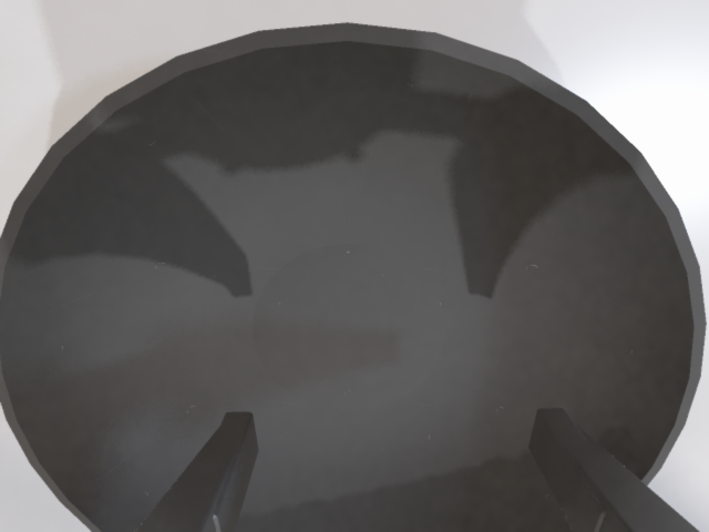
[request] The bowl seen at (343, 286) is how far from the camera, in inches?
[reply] About 5.4 inches.
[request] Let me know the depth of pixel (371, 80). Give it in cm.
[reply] About 8.3 centimetres.
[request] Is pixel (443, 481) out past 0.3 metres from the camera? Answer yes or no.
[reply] No.
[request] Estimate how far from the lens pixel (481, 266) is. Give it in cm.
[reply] About 13.0 centimetres.
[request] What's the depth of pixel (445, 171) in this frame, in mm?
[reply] About 109 millimetres.
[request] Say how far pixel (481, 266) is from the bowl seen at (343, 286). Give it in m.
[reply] About 0.052 metres.
